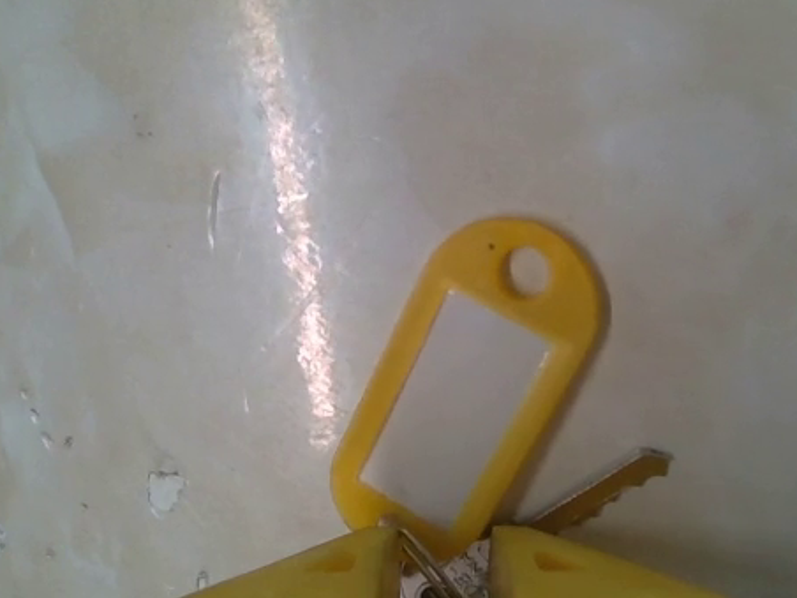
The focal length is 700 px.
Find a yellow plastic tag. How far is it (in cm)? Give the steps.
Pixel: (468, 269)
Opposite edges: (387, 346), (545, 425)
Apparent span = √((545 − 387)² + (425 − 346)²) = 177 px
Actual span ≈ 2.2 cm
Depth = focal length × actual span ÷ apparent span = 700 × 2.2 ÷ 177 = 8.7 cm
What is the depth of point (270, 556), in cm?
10.3
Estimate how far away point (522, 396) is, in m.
0.09
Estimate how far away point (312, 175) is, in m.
0.09
